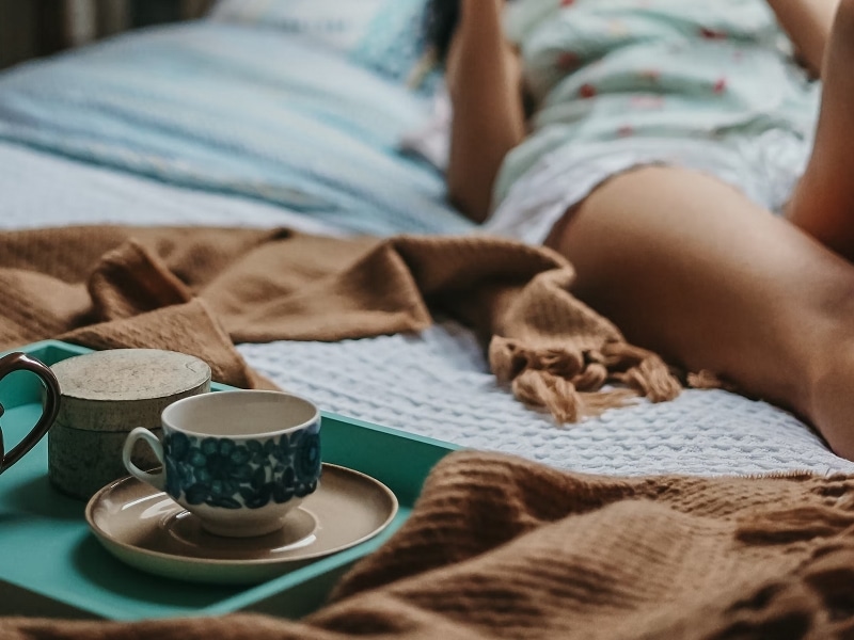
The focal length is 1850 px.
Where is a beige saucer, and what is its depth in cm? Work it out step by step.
Location: (237, 559)
Opposite edges: (98, 538), (391, 521)
Size in the image = √((391 - 98)² + (538 - 521)²) = 293 px
Actual size ≈ 14.7 cm
Distance from the camera = focal length · actual size / size in the image = 1850 · 14.7 / 293 = 92.8 cm
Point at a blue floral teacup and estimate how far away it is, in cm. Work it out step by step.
Location: (235, 459)
Opposite edges: (124, 461), (318, 457)
Size in the image = √((318 - 124)² + (461 - 457)²) = 194 px
Actual size ≈ 9.5 cm
Distance from the camera = focal length · actual size / size in the image = 1850 · 9.5 / 194 = 90.6 cm
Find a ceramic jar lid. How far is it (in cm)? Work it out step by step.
Location: (125, 386)
Opposite edges: (62, 398), (209, 370)
Size in the image = √((209 - 62)² + (398 - 370)²) = 150 px
Actual size ≈ 8.2 cm
Distance from the camera = focal length · actual size / size in the image = 1850 · 8.2 / 150 = 101.1 cm
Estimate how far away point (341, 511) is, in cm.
95.9
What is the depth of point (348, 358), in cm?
136.0
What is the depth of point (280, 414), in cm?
95.5
